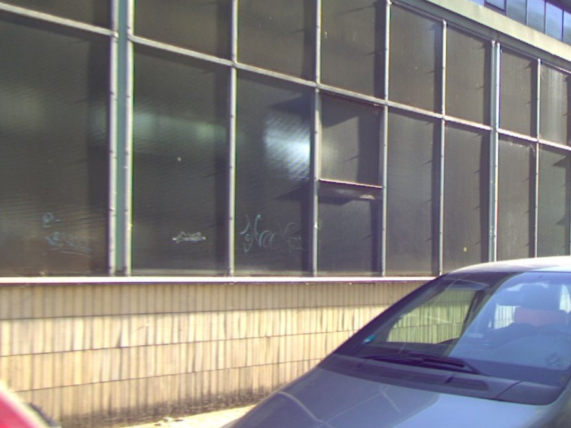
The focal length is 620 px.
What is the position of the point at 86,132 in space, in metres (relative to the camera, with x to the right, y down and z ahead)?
(-1.57, -0.62, 5.22)

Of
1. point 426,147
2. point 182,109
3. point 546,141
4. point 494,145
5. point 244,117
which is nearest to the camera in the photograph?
point 182,109

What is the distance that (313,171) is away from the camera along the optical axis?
648 centimetres

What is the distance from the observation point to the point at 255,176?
19.7 feet

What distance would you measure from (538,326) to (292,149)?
317 centimetres

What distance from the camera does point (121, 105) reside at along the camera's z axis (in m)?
5.35

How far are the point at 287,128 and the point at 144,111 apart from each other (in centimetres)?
148

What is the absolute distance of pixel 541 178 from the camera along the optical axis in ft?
29.1

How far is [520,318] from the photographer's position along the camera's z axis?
3.95 meters

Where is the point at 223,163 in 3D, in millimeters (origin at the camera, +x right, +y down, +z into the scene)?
(-561, -449, 5910)

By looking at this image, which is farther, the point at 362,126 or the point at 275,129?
the point at 362,126

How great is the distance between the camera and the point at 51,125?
16.6ft

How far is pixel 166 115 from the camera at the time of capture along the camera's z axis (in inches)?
220

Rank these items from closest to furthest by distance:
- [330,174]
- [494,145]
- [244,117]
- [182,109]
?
1. [182,109]
2. [244,117]
3. [330,174]
4. [494,145]

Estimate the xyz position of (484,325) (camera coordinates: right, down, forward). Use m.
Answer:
(1.35, 0.72, 4.06)

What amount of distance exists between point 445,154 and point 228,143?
305 cm

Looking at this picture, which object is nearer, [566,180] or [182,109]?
[182,109]

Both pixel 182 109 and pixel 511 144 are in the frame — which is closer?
pixel 182 109

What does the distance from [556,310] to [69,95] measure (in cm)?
395

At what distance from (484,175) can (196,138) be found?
409 cm

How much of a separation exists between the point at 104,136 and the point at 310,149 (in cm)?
210

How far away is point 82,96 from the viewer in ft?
17.1

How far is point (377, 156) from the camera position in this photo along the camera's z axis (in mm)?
6965
